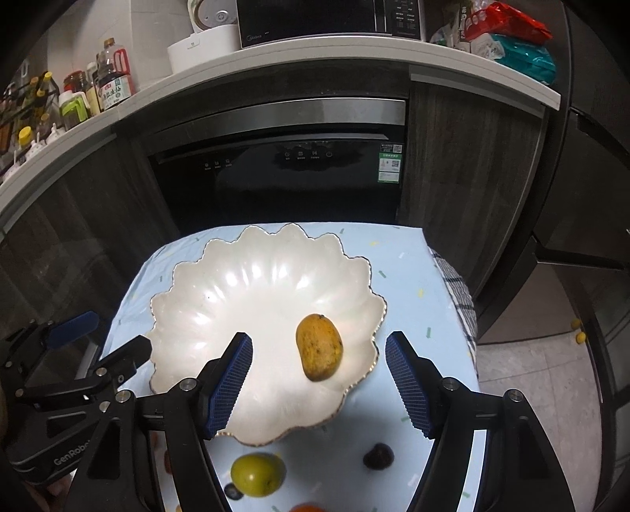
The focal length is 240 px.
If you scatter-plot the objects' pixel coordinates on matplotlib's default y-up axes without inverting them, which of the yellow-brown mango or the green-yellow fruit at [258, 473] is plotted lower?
the yellow-brown mango

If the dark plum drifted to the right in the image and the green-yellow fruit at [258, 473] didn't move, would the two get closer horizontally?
no

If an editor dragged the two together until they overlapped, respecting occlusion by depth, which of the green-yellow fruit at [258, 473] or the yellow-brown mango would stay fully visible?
the green-yellow fruit

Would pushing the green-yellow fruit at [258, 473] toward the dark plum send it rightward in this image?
yes

